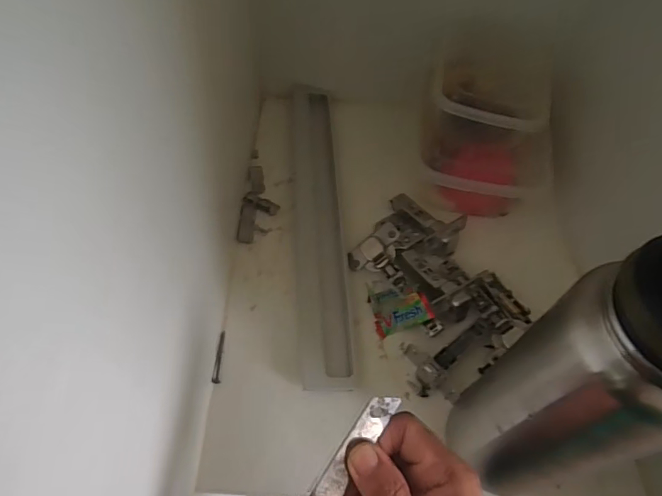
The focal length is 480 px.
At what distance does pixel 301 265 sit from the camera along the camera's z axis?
485 millimetres

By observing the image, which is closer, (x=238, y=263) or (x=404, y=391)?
(x=404, y=391)

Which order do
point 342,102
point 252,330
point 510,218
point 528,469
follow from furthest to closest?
1. point 342,102
2. point 510,218
3. point 252,330
4. point 528,469

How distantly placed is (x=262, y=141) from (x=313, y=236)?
0.541 feet

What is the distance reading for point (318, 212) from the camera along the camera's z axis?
513 mm

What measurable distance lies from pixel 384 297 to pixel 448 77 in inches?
9.06

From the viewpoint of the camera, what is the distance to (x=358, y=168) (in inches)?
22.36

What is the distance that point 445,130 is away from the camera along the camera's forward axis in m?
0.486

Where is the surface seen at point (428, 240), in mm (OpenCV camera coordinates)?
(101, -8, 499)

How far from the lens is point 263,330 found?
457 mm

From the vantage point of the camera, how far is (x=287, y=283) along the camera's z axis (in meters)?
0.489

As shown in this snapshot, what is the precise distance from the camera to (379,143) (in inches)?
22.98

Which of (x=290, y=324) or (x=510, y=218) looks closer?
(x=290, y=324)

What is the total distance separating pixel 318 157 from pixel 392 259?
0.536 ft

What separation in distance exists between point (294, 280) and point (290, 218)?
7.1cm

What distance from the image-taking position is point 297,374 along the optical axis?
0.438m

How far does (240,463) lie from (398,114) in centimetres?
43.9

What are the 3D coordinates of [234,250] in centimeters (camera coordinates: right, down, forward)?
(-10.1, 0.3, 49.4)

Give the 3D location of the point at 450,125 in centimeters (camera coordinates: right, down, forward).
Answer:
(12.1, -12.4, 48.2)

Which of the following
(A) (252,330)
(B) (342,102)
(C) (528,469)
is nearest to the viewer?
(C) (528,469)

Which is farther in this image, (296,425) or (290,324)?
(290,324)

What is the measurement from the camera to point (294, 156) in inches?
22.29

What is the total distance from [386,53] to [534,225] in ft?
0.907
